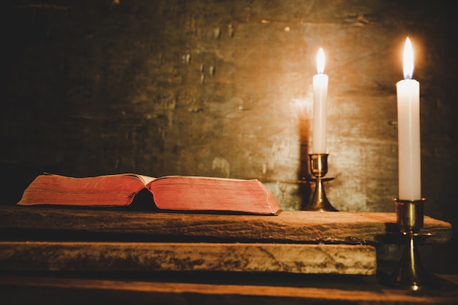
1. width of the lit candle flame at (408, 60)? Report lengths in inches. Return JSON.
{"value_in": 0.3}
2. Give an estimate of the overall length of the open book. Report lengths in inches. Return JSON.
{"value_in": 9.4}
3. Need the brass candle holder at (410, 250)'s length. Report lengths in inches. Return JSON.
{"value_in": 3.0}
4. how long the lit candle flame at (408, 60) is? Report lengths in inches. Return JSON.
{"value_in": 1.5}
